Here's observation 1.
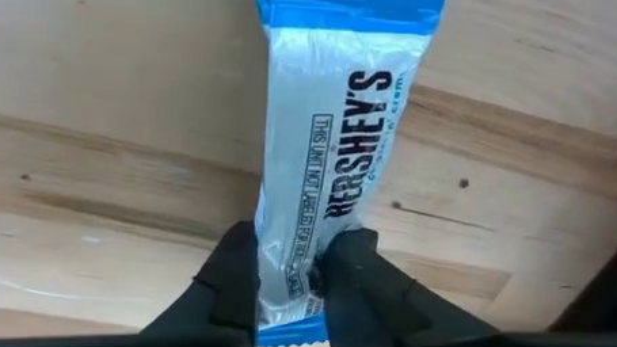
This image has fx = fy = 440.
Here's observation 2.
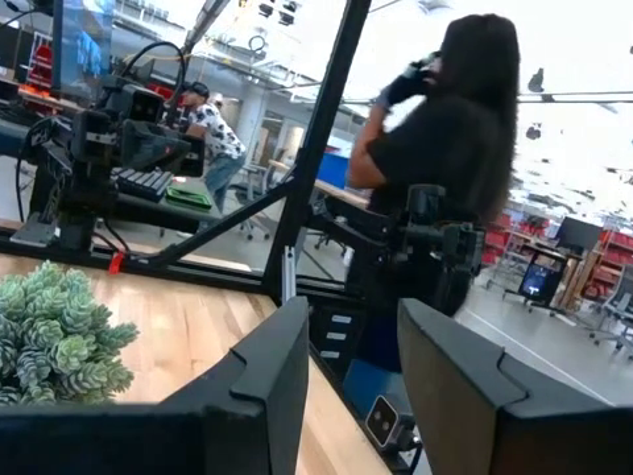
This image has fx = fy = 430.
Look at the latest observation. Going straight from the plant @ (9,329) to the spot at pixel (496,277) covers 214.3 inches.
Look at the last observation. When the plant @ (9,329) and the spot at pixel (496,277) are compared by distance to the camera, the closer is the plant @ (9,329).
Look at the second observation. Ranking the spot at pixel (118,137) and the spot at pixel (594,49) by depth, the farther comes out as the spot at pixel (594,49).
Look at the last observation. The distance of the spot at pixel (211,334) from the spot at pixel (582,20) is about 191.5 inches.
